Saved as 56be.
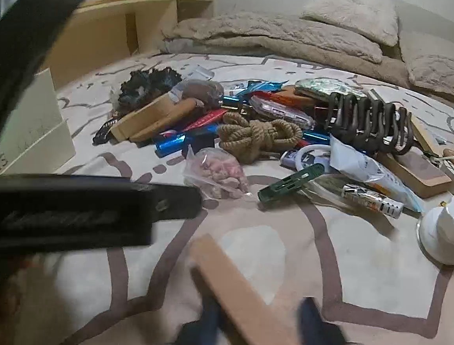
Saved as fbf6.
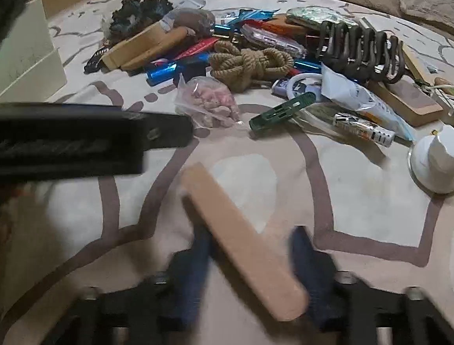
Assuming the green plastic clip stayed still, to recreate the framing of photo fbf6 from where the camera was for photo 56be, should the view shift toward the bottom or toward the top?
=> toward the bottom
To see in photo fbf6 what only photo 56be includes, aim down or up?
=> up
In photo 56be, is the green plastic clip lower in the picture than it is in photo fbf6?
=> yes
